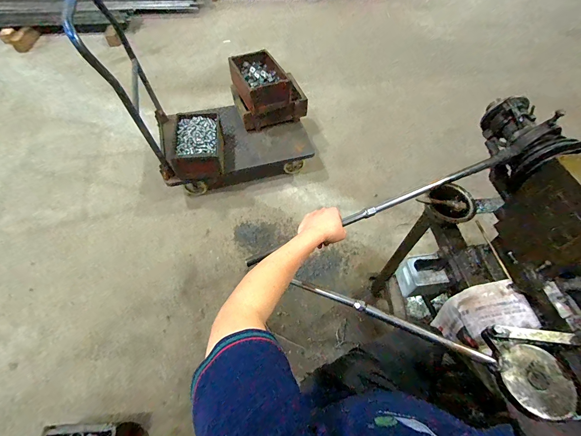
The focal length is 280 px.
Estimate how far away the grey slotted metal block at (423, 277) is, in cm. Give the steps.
Endpoints: (395, 275), (447, 275)
True size ~ 15.0 cm
Apparent size = 447 - 395 = 52 px
Distance = focal length * true size / apparent size = 280 * 15.0 / 52 = 80.8 cm
